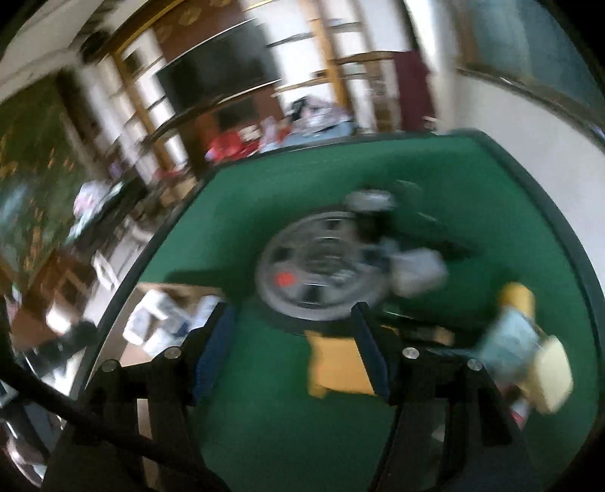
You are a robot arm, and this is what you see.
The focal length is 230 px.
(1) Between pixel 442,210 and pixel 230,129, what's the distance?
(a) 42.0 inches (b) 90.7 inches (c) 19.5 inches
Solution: b
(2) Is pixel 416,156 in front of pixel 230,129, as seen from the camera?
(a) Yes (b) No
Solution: a
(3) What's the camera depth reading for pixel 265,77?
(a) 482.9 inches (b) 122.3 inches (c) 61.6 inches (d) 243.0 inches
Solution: c
